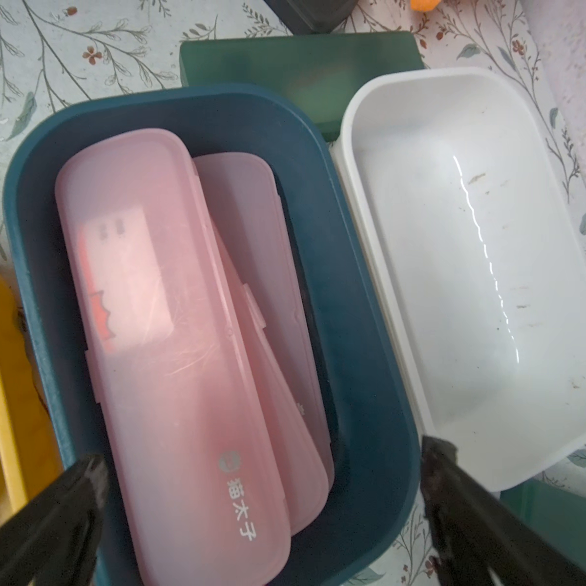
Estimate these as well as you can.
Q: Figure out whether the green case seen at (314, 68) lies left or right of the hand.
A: right
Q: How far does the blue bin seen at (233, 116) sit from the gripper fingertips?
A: approximately 7.0 inches
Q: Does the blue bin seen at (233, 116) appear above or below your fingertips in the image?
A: above
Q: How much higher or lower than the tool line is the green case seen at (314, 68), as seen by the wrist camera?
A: 4.6 inches up
